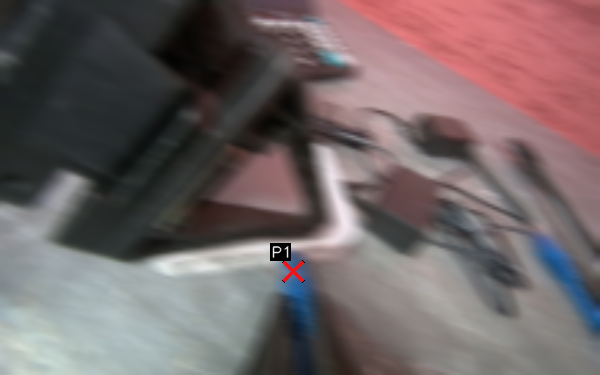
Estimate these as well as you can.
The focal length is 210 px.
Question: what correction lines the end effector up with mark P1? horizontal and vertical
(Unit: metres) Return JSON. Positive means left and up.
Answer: {"left_m": 0.000, "up_m": 0.006}

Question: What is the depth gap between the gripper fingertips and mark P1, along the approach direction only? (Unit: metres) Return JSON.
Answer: {"answer_m": 0.011}

